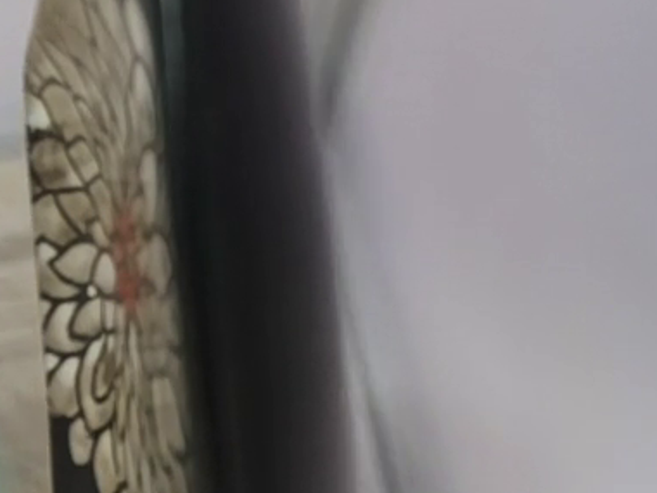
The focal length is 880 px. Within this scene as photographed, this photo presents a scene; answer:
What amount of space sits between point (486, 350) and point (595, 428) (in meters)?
0.093

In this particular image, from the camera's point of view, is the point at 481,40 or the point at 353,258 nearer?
the point at 481,40

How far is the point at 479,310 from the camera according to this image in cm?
40.5

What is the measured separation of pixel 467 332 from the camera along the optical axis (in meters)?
0.422

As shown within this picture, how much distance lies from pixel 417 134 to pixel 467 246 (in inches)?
2.92

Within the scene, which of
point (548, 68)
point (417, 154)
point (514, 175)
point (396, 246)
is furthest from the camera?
point (396, 246)

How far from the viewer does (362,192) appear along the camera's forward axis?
0.548 meters

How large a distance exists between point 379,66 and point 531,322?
0.195m

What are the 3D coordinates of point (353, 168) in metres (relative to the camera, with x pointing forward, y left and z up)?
(0.555, -0.016, 0.049)

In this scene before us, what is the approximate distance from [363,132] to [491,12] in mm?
177

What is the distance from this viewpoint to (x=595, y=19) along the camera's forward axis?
286 millimetres

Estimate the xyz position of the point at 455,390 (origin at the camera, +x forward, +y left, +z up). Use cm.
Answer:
(44.2, -6.4, -7.2)

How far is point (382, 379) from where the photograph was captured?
0.546 m

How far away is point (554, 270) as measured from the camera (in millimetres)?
334

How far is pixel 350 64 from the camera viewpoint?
52.9 centimetres

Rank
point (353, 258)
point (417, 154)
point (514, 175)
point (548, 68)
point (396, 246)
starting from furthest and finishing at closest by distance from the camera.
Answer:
point (353, 258)
point (396, 246)
point (417, 154)
point (514, 175)
point (548, 68)

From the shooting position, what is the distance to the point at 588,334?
314 mm

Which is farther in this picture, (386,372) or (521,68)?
(386,372)

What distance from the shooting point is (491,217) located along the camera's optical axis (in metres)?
0.383

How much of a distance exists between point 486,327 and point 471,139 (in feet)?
0.281

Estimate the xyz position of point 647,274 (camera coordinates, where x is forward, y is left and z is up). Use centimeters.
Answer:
(27.6, -10.3, -0.9)

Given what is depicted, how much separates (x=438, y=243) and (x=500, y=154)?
3.48 inches

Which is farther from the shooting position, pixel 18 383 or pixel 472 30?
pixel 18 383
